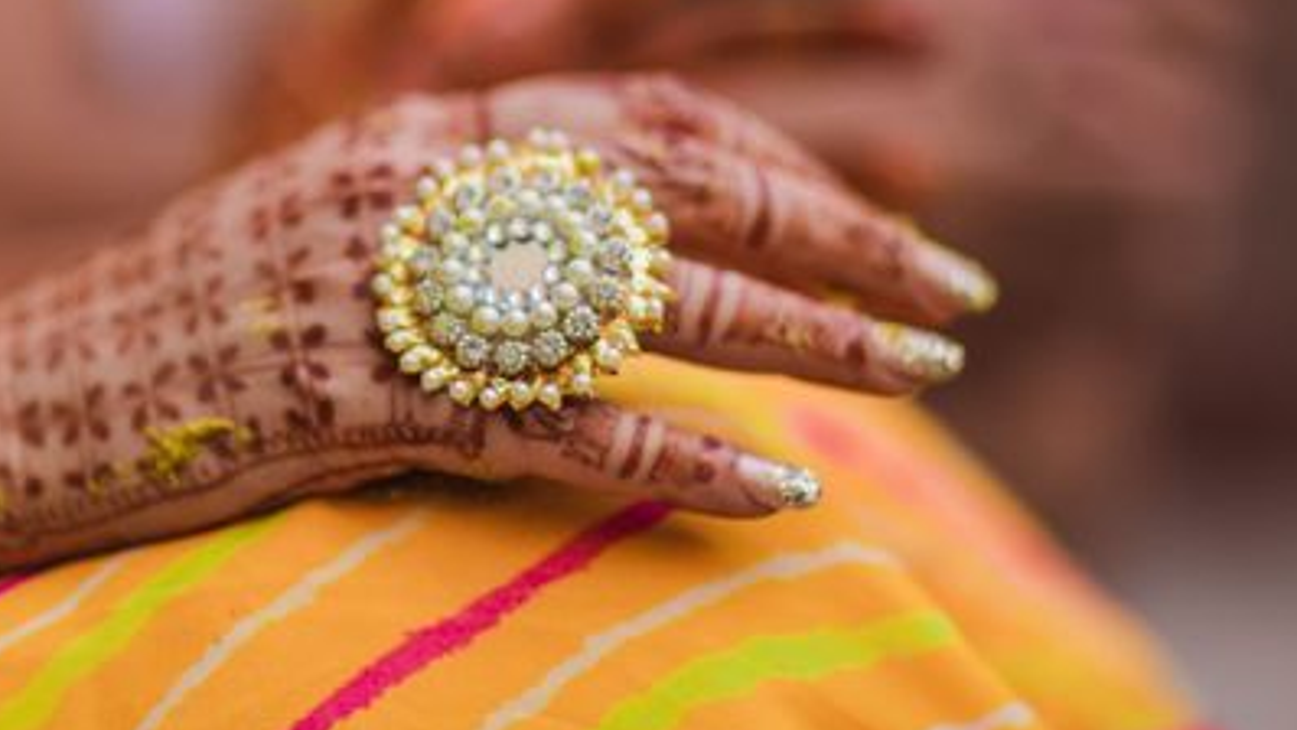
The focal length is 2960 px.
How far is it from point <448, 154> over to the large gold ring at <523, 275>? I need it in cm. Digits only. 2.9
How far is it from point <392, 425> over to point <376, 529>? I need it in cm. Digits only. 2.0
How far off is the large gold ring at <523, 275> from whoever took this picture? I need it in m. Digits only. 0.453
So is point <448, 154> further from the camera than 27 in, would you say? No.
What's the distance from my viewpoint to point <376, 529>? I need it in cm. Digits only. 46.6
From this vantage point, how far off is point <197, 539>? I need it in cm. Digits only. 47.2
